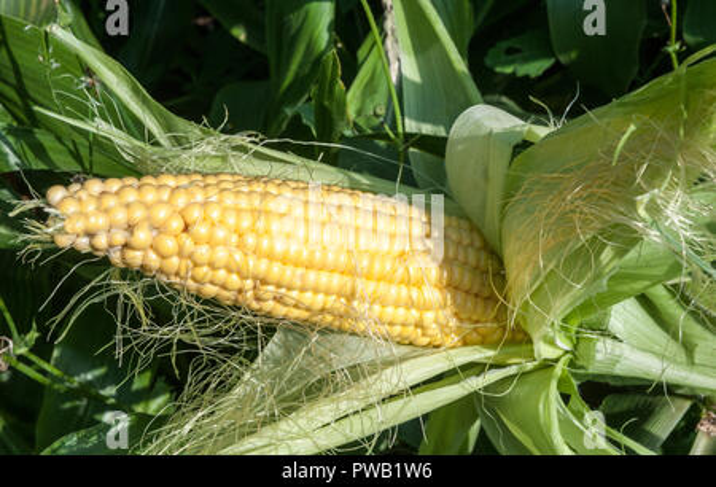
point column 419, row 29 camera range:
442 mm.
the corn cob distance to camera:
399 mm.
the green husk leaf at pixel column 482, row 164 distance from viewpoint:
411 mm.
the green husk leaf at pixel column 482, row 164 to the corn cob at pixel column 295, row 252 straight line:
76 mm.
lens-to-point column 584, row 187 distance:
393 mm.
